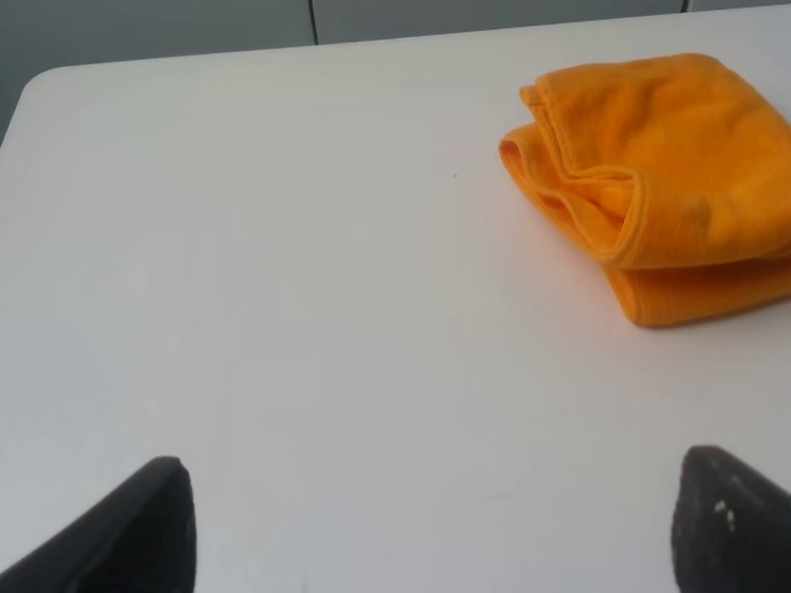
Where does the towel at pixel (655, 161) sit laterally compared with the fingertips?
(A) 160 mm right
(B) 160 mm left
(A) 160 mm right

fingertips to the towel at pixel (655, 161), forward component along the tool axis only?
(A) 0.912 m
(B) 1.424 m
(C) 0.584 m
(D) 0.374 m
(D) 0.374 m

